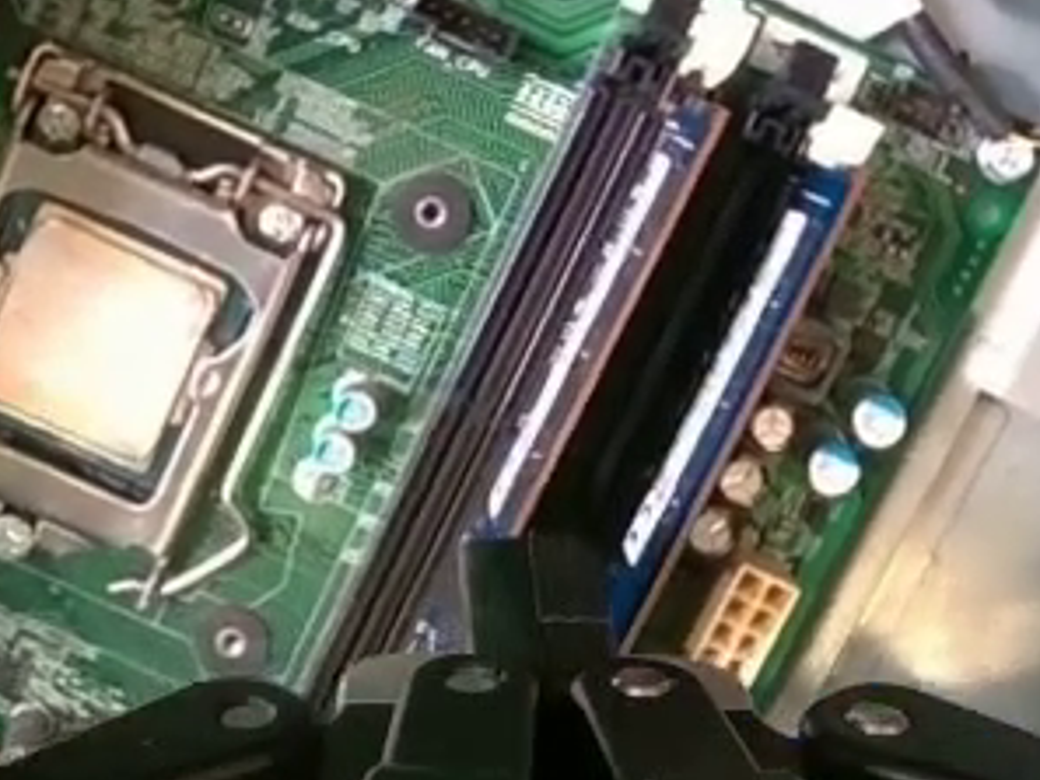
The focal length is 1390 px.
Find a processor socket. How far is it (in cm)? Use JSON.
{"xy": [148, 260], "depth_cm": 20.4}
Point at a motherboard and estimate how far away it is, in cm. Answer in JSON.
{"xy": [40, 197], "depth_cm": 20.4}
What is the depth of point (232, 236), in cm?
20.3
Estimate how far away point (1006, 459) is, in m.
0.229
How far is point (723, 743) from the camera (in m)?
0.109
